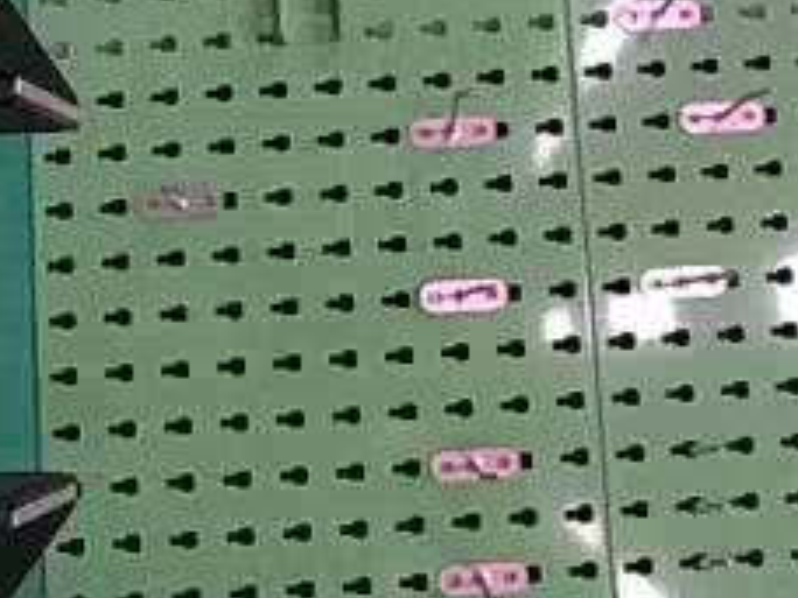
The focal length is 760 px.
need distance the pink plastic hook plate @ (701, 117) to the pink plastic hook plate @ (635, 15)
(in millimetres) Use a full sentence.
Between the pink plastic hook plate @ (701, 117) and the pink plastic hook plate @ (635, 15), the distance is 117 mm.
